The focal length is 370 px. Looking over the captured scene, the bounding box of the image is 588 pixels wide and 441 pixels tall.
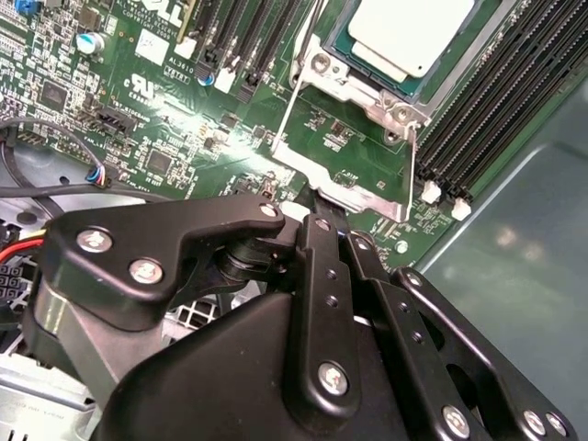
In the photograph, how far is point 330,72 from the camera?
0.550ft

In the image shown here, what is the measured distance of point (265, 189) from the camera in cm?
20.0

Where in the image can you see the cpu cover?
(341, 193)

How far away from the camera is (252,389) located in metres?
0.063

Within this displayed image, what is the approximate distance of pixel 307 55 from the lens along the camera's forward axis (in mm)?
166

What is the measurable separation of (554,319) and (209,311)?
0.208 m

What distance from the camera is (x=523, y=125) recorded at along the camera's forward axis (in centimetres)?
18.0

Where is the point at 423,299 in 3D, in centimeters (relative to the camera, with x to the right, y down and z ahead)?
(4.1, 2.6, 11.5)

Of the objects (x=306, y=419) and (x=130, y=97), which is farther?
(x=130, y=97)

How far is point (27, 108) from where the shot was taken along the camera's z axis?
18.3 cm

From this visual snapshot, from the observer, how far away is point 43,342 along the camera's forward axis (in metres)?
0.075

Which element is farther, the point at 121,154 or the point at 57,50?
the point at 121,154

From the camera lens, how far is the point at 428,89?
0.571 feet

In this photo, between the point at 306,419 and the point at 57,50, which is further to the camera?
the point at 57,50

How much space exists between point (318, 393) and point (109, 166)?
0.181 meters

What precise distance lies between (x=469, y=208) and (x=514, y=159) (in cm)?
3.6

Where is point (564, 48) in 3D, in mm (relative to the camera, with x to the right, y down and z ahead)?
(124, -78, 165)

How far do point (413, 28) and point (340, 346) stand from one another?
0.467 ft
